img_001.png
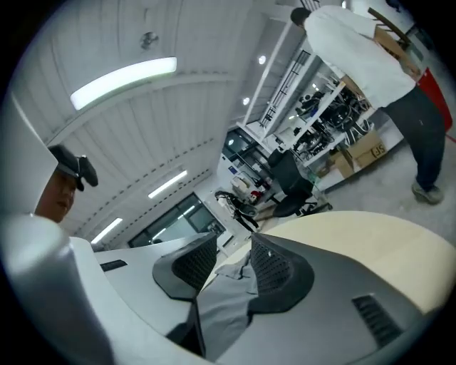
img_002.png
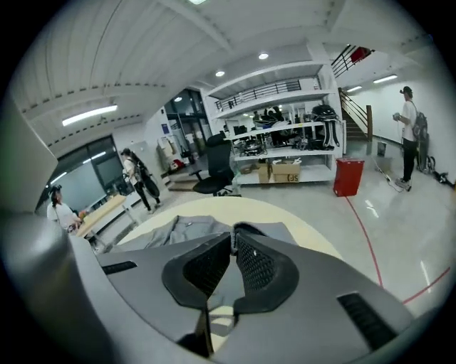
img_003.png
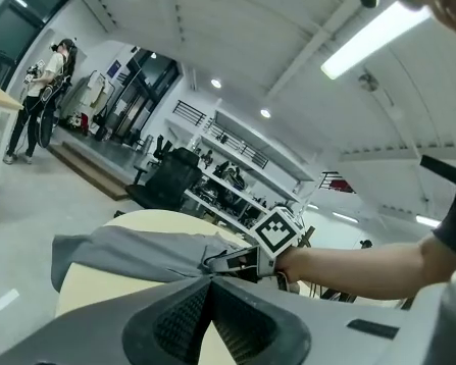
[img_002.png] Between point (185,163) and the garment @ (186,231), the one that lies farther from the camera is point (185,163).
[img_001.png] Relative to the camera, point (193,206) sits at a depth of 4.35 m.
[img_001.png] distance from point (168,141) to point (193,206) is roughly 3.02 m
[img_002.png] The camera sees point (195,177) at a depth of 2.94 m.
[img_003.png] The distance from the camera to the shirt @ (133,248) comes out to 0.25 m.
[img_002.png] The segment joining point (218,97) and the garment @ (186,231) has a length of 2.28 m.
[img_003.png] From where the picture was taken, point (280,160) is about 2.49 m away.
